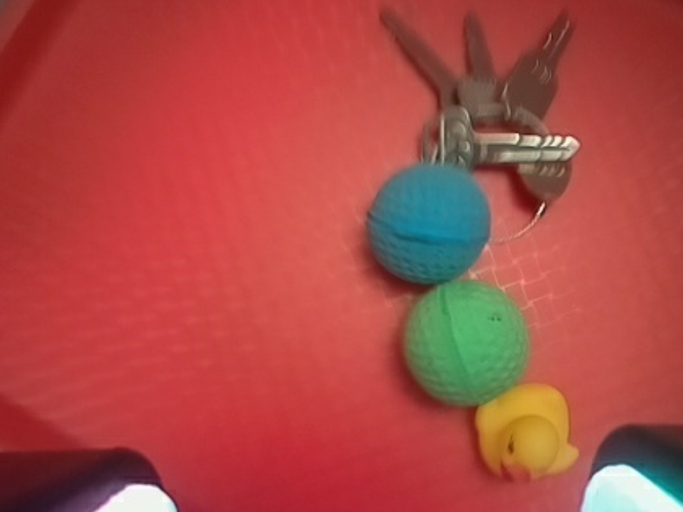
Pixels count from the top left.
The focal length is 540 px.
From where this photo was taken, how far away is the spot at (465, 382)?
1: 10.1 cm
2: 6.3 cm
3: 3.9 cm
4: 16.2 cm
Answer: 4
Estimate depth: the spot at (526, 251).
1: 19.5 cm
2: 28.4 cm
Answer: 1
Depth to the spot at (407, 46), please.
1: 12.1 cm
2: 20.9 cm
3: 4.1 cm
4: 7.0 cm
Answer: 2
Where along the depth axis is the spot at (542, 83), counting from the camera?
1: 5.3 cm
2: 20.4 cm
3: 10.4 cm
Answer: 2
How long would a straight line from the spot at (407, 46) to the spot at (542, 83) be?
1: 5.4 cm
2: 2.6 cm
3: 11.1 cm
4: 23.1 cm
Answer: 1
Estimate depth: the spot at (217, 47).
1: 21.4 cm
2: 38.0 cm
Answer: 1
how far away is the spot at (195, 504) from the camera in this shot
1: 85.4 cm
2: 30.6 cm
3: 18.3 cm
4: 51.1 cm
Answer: 3
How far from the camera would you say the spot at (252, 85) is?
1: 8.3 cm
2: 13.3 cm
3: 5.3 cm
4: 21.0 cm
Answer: 4
